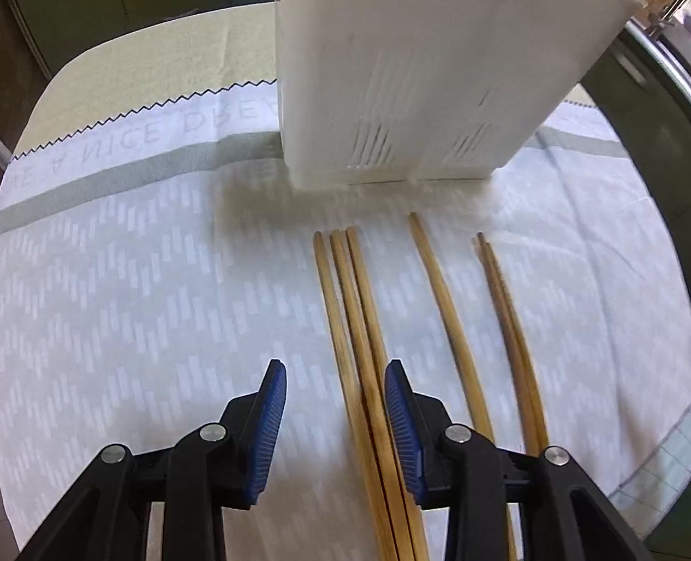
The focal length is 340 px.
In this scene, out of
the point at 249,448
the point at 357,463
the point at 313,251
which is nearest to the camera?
the point at 249,448

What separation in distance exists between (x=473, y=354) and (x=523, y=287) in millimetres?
54

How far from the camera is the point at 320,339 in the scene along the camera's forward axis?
0.507 feet

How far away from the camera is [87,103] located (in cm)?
18.3

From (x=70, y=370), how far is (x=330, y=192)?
0.573ft

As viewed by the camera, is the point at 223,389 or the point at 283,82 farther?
the point at 223,389

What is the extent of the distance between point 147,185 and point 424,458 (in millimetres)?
192

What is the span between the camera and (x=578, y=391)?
16.5cm

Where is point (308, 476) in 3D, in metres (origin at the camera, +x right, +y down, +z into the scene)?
(-0.016, 0.089, 0.134)

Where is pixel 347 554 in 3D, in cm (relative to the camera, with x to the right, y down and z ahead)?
(0.2, 13.2, 12.3)

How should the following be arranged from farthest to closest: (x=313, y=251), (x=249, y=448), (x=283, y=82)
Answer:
(x=313, y=251), (x=283, y=82), (x=249, y=448)

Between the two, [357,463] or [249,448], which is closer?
[249,448]

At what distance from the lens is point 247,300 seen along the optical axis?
155 millimetres

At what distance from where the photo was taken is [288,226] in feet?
0.557

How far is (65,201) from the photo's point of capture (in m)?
0.156

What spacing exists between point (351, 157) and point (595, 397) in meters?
0.211

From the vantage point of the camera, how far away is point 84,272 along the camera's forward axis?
5.74 inches

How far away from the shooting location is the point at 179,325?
0.481 ft

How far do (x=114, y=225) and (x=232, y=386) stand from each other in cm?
11.4

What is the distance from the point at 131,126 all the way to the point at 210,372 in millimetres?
175

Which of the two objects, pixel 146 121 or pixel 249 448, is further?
pixel 146 121

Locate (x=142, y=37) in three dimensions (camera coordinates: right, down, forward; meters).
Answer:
(-0.192, -0.238, 0.215)

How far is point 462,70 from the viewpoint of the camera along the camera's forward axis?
0.104m
